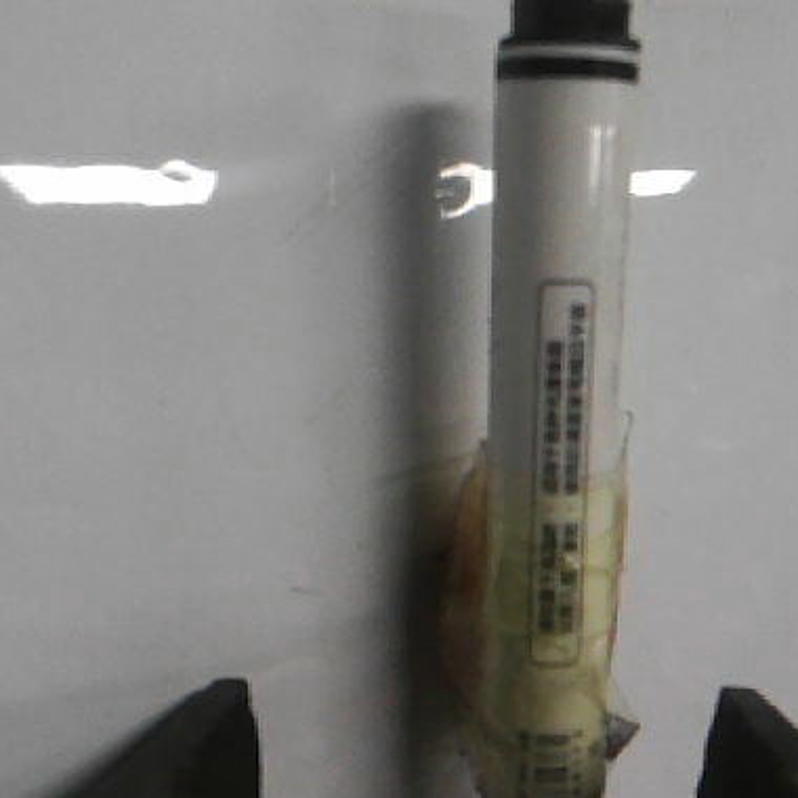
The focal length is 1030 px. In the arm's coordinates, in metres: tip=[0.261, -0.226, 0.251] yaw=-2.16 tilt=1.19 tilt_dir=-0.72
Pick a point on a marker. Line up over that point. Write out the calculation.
Marker: at (563, 421)
Going straight down, the gripper lands at: (484, 756)
Error right in the picture ≈ -0.004 m
Error up in the picture ≈ 0.015 m
Picture right, in the arm's axes = (cos(yaw), sin(yaw)) = (cos(-2.16), sin(-2.16)) = (-0.556, -0.831)
Picture up, in the arm's axes = (-sin(yaw), cos(yaw)) = (0.831, -0.556)
Move = error right × picture right + error up × picture up = -0.004 × (-0.556, -0.831) + 0.015 × (0.831, -0.556) = (0.015, -0.005) m
Goal = tip + move = (0.261, -0.226) + (0.015, -0.005) = (0.276, -0.231) m
Length of the move = √(0.015² + (-0.005)²) = 0.016 m
Lined up before the move (within 0.02 m)? 0.016 < 0.02, so yes
